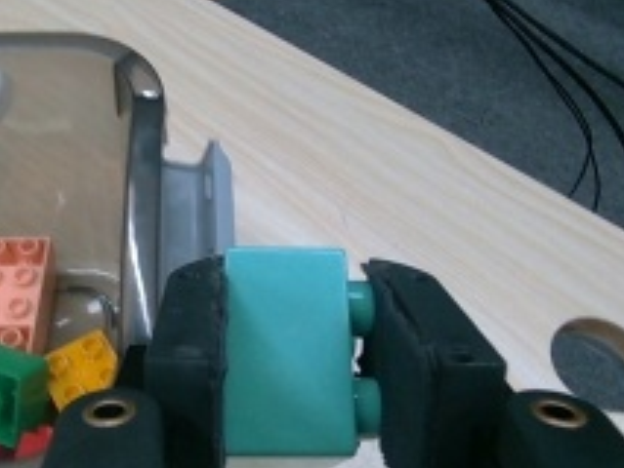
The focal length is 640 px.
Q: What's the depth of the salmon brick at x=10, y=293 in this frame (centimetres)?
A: ~27.4 centimeters.
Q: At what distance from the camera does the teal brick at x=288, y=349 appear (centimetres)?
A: ~9.4 centimeters.
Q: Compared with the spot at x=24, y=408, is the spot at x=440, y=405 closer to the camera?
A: Yep.
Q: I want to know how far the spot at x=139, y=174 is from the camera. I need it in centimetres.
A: ~19.0 centimeters.
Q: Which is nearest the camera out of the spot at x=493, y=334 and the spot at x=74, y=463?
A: The spot at x=74, y=463.
